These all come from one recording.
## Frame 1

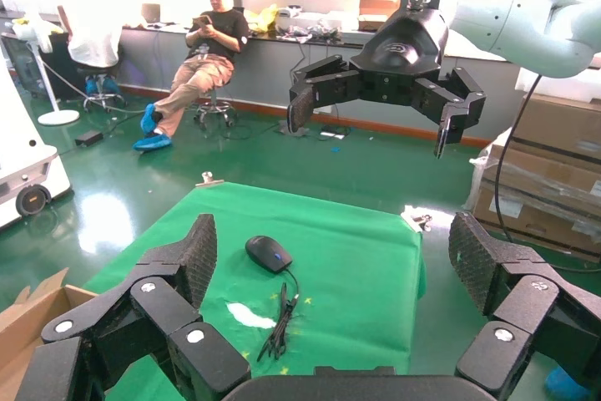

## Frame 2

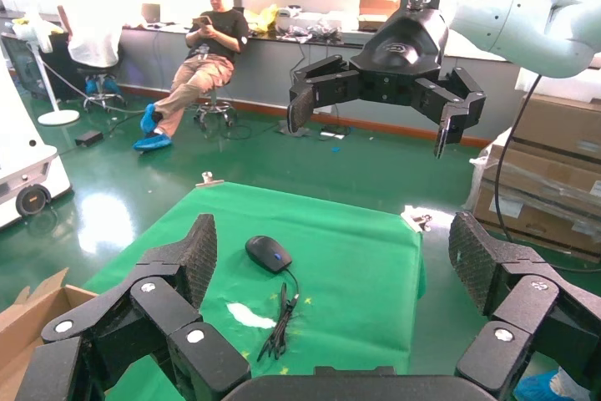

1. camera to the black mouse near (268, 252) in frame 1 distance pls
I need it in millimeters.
It's about 722 millimetres away.
